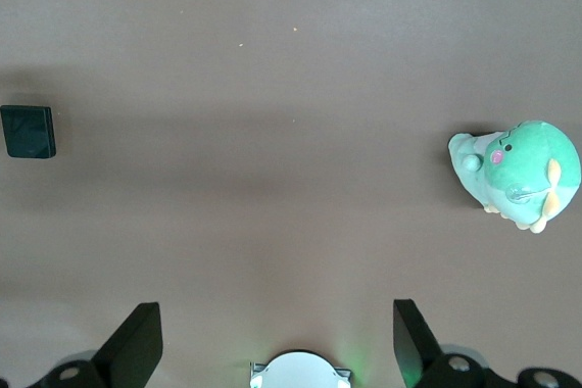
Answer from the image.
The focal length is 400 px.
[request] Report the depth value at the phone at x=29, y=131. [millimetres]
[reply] around 623 millimetres
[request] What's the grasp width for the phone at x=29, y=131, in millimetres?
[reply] around 79 millimetres
